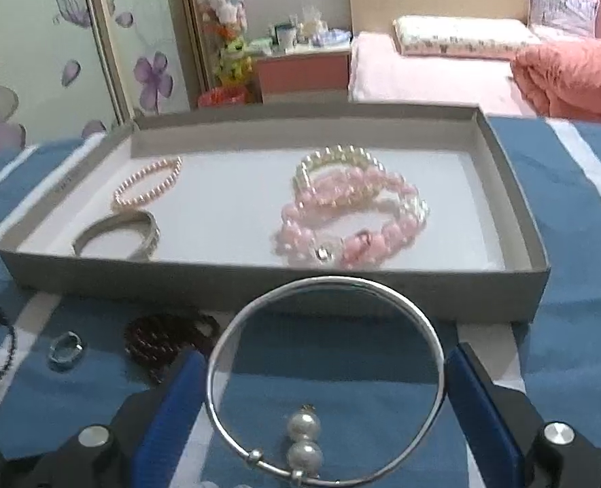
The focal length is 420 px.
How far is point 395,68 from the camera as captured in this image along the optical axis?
146.5 centimetres

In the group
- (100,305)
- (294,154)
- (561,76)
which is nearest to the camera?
(100,305)

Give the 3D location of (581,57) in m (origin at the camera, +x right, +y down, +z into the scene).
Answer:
(0.786, -0.536, 0.899)

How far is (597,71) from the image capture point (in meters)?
0.85

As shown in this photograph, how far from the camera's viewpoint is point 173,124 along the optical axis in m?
0.37

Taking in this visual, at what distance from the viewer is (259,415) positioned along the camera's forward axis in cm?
16.3

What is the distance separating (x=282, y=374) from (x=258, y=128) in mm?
240

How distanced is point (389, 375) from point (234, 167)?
221 millimetres

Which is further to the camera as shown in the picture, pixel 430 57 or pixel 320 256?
pixel 430 57

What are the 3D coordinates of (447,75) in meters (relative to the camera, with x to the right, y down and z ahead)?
(0.528, -0.622, 1.375)

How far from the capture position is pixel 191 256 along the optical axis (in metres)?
0.25

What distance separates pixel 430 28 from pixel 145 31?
128.1cm

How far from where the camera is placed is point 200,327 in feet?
0.66

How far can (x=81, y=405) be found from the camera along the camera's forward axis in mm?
172

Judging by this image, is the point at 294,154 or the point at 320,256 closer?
the point at 320,256

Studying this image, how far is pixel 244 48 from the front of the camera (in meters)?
1.97

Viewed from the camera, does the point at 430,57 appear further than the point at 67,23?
Yes

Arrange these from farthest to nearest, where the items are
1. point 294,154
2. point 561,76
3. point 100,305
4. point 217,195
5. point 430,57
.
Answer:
1. point 430,57
2. point 561,76
3. point 294,154
4. point 217,195
5. point 100,305

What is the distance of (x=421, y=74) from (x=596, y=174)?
1.27 meters

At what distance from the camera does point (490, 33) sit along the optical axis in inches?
60.28

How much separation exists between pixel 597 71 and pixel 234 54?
1.66 m

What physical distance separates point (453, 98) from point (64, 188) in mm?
1204

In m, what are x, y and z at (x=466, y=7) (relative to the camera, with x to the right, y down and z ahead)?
(0.815, -1.200, 1.746)
